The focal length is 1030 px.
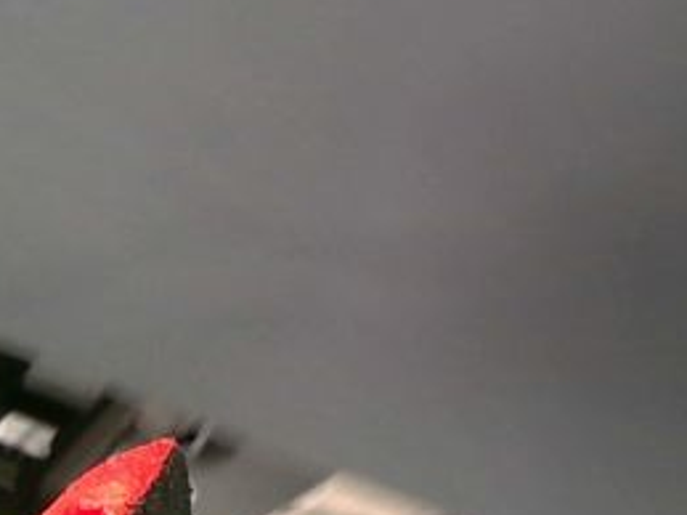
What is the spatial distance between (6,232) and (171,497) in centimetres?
17.7

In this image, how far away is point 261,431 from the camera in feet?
0.883

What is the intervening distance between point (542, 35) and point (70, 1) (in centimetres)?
10.3

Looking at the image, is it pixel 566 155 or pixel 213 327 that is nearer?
pixel 566 155

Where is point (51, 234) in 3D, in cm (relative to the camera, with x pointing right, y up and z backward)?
(-7.0, 0.6, -25.5)

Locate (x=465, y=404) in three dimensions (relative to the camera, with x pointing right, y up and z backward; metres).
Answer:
(0.031, -0.036, -0.254)

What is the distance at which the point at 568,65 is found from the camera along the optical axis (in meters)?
0.212

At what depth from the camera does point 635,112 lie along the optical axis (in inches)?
8.41

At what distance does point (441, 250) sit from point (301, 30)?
0.059 meters

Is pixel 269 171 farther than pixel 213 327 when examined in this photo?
No

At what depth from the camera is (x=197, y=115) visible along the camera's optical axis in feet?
0.768

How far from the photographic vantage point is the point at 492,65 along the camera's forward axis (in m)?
0.216

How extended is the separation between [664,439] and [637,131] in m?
0.081

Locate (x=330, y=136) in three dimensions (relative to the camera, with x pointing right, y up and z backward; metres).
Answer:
(-0.003, 0.027, -0.230)

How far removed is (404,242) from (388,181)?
15 mm

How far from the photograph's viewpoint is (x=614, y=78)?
0.211 meters

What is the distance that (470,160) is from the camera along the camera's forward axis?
0.226m

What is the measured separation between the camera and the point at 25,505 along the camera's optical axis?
57.5 cm

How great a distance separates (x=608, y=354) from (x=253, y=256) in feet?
0.288

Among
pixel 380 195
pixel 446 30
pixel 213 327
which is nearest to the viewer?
pixel 446 30

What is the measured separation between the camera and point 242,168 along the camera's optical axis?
23.8cm

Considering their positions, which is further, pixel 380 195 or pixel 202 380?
pixel 202 380

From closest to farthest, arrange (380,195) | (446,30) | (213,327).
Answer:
(446,30), (380,195), (213,327)
